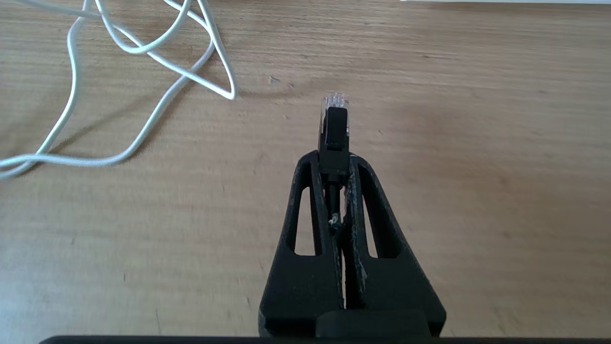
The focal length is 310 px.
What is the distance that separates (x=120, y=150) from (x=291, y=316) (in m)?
0.14

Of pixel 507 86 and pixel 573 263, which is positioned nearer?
pixel 573 263

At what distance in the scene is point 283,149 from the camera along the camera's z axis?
16.0 centimetres

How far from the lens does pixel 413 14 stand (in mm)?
180

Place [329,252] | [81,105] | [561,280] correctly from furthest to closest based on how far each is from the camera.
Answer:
[81,105]
[561,280]
[329,252]

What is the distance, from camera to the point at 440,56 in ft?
0.57

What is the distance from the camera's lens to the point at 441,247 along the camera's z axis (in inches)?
5.72

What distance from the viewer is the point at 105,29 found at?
0.589ft

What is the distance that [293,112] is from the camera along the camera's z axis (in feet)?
0.54

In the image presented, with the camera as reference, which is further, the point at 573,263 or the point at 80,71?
the point at 80,71

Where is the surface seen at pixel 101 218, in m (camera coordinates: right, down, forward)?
(-0.101, 0.021, 0.151)

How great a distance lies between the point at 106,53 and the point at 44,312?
0.452 ft

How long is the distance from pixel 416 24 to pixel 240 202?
142 millimetres

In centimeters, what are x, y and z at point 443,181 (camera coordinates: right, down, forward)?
(6.8, 0.3, 15.3)

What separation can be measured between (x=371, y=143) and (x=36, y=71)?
0.19m

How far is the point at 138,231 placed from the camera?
0.489 feet

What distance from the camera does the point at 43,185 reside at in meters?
0.16

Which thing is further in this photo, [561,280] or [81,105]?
[81,105]

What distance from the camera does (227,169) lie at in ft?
0.52

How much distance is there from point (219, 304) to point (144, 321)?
3.4 cm

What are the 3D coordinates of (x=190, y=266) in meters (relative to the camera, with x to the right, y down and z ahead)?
(-0.054, 0.042, 0.144)

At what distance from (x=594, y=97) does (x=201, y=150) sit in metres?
0.21

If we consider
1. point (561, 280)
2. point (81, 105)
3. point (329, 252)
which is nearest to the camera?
point (329, 252)
